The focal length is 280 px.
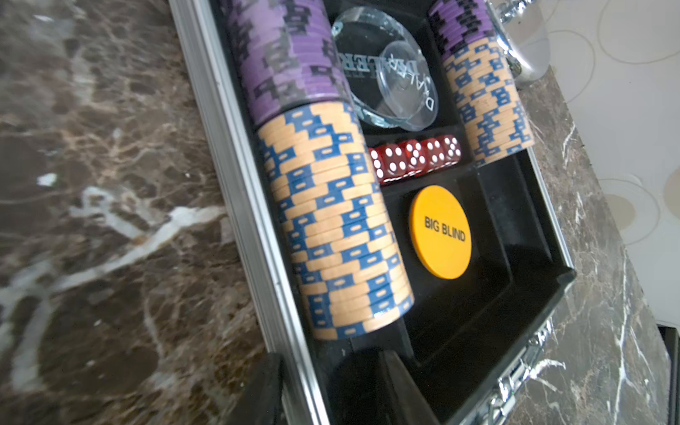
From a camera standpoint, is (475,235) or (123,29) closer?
(123,29)

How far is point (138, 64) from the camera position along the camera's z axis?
0.332 feet

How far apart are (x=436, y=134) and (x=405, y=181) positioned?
0.039 metres

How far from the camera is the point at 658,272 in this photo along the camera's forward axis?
0.438 meters

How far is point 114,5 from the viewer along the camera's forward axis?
10.0 cm

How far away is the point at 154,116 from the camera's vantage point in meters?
0.101

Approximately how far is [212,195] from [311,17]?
0.070 meters

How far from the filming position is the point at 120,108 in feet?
0.312

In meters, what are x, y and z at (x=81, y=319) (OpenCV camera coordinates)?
(-0.076, 0.029, 0.079)

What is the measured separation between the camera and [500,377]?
0.130 meters

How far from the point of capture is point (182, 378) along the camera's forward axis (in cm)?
9.0

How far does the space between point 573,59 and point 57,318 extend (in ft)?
1.956

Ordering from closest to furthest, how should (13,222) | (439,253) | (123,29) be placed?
(13,222) < (123,29) < (439,253)

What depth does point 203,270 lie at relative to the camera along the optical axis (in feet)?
0.328

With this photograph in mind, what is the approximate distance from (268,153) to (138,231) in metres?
0.050

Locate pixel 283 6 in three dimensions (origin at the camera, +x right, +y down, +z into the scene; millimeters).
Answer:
(-19, -63, 89)

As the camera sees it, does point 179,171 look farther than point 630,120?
No

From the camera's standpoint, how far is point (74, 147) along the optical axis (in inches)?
3.37

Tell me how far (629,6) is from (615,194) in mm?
236

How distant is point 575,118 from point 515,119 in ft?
1.254

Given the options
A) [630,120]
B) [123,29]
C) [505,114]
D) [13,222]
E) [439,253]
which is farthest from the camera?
[630,120]

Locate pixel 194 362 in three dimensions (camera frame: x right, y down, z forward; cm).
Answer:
(-4.9, 4.7, 9.3)

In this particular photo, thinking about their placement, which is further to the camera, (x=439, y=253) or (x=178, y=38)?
(x=439, y=253)
